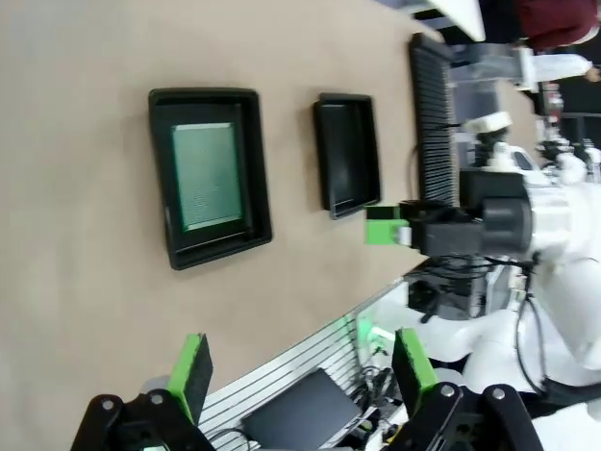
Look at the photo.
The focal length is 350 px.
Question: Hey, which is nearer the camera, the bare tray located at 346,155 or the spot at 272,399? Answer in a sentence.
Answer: Between the bare tray located at 346,155 and the spot at 272,399, the one more in the foreground is the bare tray located at 346,155.

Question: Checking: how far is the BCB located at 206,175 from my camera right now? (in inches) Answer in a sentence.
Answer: The BCB located at 206,175 lies at roughly 15.7in from the camera.

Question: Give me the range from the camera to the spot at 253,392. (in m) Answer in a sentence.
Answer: Measured from the camera, the spot at 253,392 is 0.672m away.

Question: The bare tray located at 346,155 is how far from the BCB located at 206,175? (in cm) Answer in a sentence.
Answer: The estimated distance from the bare tray located at 346,155 to the BCB located at 206,175 is 26.8cm.

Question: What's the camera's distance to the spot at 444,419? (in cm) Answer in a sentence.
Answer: The estimated depth of the spot at 444,419 from the camera is 8.5cm.

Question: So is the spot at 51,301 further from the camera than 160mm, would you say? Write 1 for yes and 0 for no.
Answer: 1

